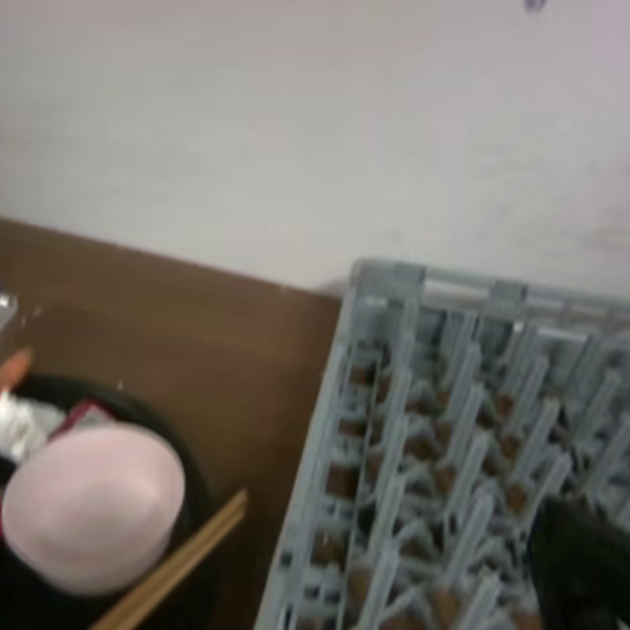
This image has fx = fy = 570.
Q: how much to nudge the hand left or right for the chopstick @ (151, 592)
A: left 6.1 cm
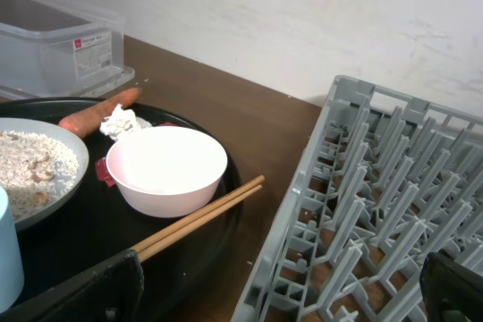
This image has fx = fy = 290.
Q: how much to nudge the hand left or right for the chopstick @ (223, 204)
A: left 5.7 cm
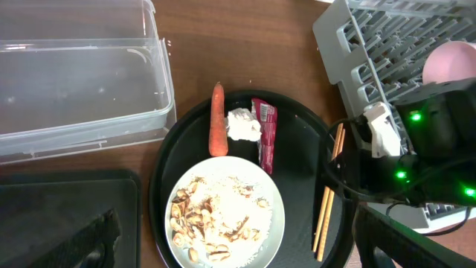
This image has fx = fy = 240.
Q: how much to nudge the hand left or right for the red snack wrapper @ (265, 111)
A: right 4.9 cm
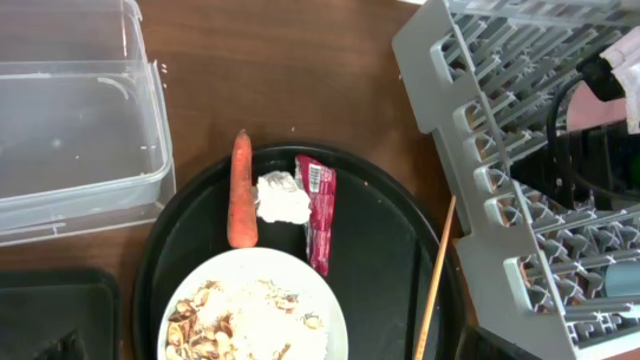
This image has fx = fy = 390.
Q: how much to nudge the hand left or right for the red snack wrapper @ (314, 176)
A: right 4.6 cm
